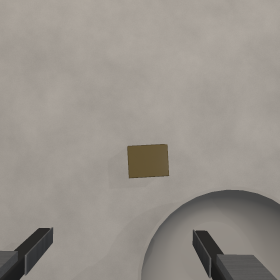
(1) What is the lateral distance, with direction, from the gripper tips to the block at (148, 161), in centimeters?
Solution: right 2.0 cm
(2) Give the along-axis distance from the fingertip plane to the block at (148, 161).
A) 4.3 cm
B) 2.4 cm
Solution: A) 4.3 cm
